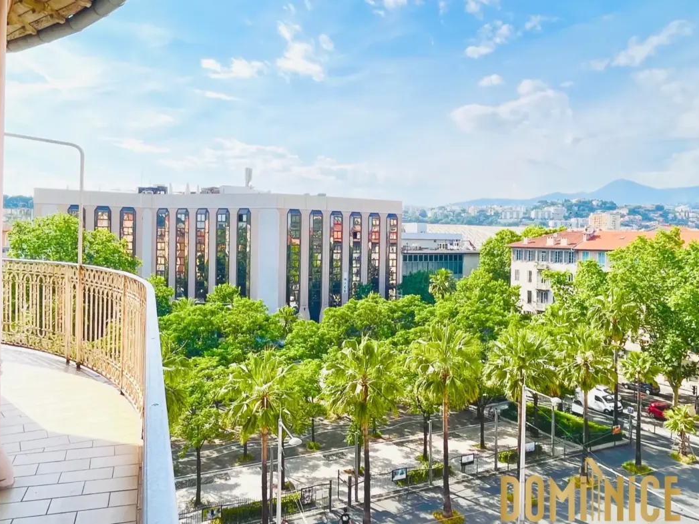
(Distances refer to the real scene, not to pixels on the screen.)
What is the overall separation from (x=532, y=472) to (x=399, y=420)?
7.89m

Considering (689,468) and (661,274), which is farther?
(661,274)

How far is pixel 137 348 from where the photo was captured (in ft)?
17.1

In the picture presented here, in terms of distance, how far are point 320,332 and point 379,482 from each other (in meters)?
8.67

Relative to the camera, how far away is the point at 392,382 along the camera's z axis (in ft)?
56.7

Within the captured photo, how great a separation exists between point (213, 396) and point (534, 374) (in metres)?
11.5

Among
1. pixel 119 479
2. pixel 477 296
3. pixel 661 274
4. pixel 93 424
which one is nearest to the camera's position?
pixel 119 479

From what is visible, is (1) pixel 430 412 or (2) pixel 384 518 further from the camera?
(1) pixel 430 412

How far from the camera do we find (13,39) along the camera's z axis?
5.84m

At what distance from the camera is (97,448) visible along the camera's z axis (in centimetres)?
454

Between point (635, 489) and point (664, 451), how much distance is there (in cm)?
490

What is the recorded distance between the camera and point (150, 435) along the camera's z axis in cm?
181

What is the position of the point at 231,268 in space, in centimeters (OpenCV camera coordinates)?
(-1222, 62, 5620)

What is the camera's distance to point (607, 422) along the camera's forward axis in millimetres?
28675

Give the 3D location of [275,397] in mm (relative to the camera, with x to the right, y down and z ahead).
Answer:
(-2154, 3930, 15717)

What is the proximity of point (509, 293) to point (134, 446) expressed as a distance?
32.1 meters

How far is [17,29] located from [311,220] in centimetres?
5238

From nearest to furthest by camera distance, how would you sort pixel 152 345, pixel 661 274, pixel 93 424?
1. pixel 152 345
2. pixel 93 424
3. pixel 661 274

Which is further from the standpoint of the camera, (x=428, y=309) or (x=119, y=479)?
(x=428, y=309)

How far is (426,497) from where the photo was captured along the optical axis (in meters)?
20.3

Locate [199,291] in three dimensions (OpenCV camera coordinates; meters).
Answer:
(-15.83, 3.11, 57.15)

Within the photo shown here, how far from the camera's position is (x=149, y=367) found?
2.65 m

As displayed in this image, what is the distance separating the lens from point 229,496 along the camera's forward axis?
19120 mm
